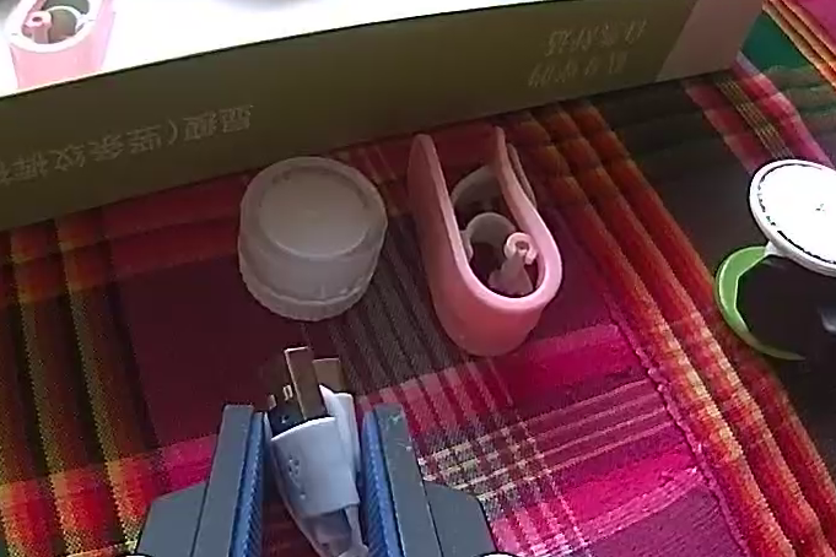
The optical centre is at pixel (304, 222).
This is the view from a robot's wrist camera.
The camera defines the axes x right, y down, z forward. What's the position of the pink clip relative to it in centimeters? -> 3.6, 0.3, 14.8
